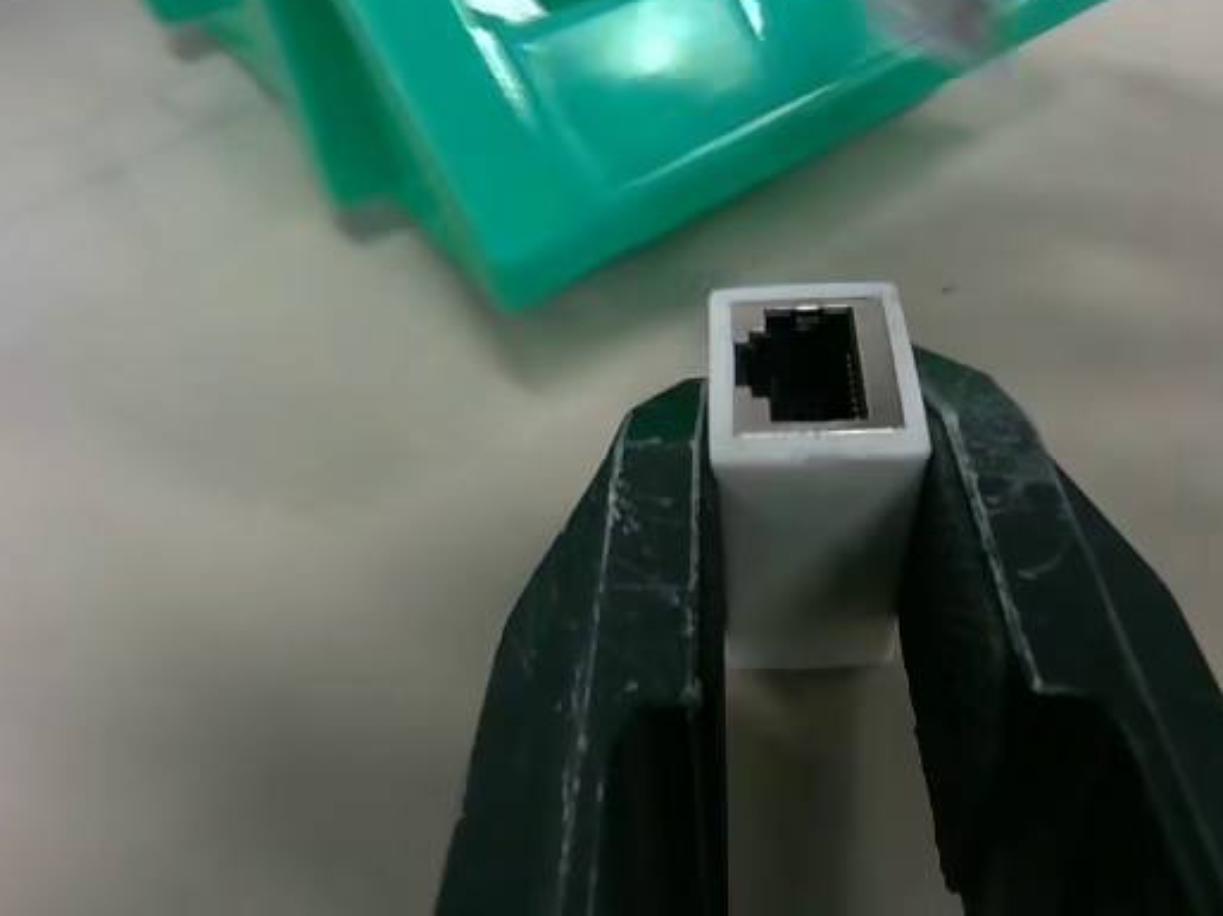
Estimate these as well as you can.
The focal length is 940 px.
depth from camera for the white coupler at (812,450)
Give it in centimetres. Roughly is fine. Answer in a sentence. The range from the camera to the white coupler at (812,450) is 7 cm.
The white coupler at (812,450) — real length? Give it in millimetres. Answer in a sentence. The length of the white coupler at (812,450) is about 38 mm.
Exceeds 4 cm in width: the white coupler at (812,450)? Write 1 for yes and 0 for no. 0
